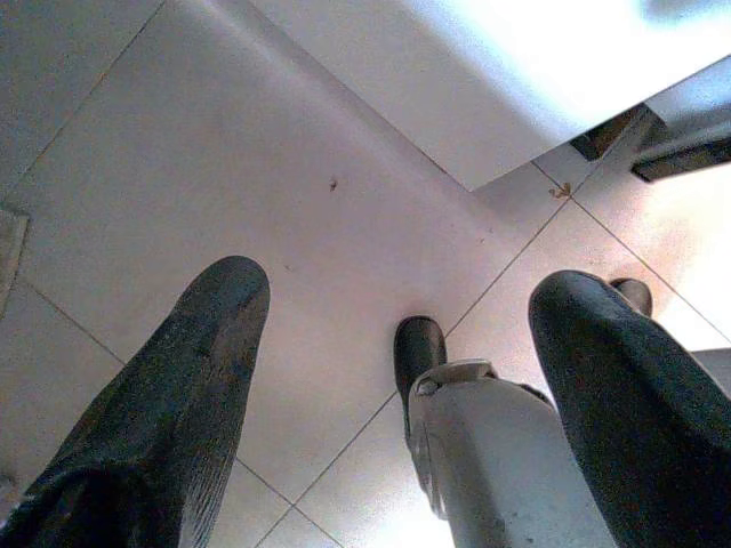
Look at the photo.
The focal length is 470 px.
The spot at pixel (27, 240) is how far from the camera? I need it in inches.
=> 24.8
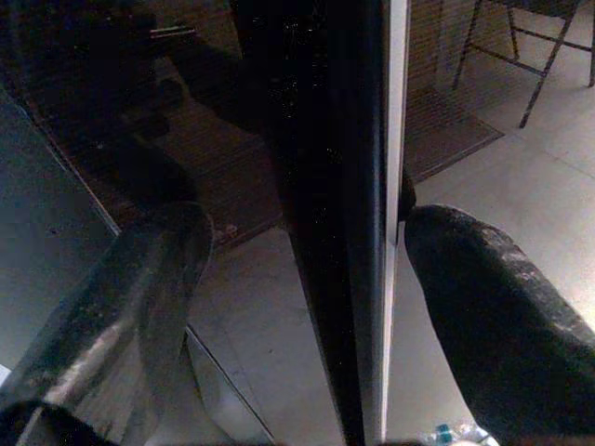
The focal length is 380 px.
The spot at pixel (379, 189) is how far from the camera? I need it in inches.
=> 3.4
